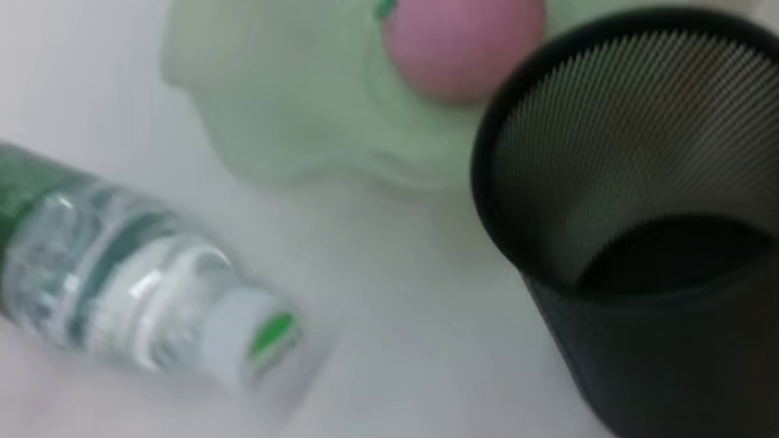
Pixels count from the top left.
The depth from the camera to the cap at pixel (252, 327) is 29.9 cm.
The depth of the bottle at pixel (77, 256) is 32.0 cm.
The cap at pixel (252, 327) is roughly 3.1 cm across.
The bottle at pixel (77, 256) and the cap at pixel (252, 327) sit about 6.9 cm from each other.
